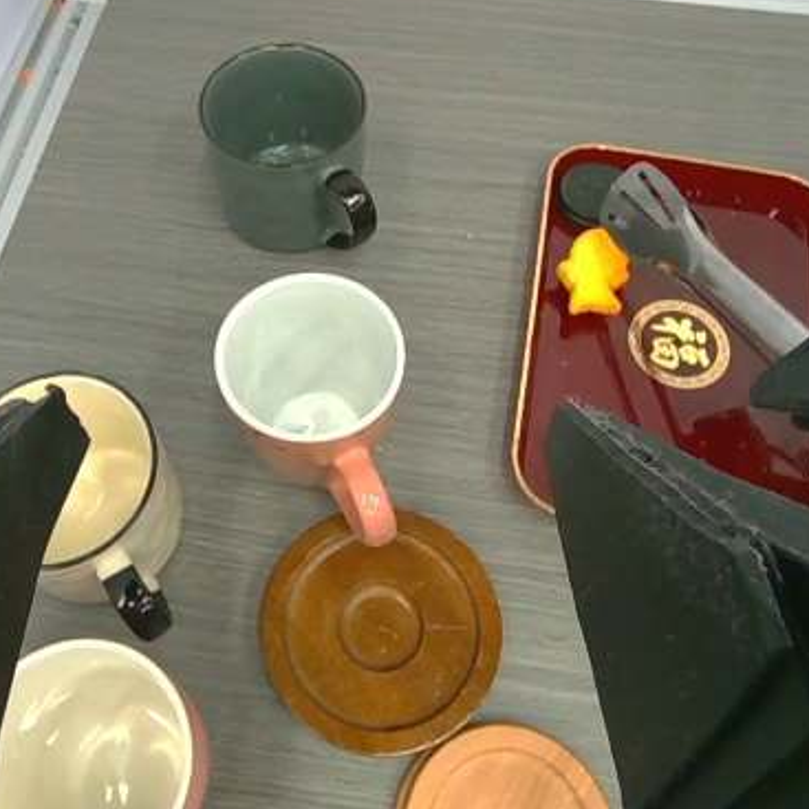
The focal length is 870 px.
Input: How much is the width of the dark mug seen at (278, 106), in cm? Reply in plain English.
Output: The real width of the dark mug seen at (278, 106) is roughly 7.8cm.
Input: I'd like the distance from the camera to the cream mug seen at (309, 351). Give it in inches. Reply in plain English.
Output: The estimated depth of the cream mug seen at (309, 351) from the camera is 16.9in.
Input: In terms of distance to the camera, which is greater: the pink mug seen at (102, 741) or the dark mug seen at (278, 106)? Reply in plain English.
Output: Looking at the pink mug seen at (102, 741) and the dark mug seen at (278, 106), the one further back is the dark mug.
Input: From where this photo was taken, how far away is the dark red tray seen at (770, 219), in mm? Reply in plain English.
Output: The dark red tray seen at (770, 219) sits 522mm from the camera.
